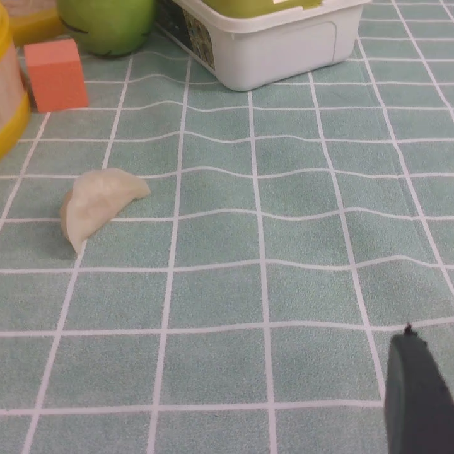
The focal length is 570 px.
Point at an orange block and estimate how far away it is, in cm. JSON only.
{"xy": [52, 57], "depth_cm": 39.0}
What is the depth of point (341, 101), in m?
0.419
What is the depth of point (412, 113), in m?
0.408
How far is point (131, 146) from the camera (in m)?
0.375
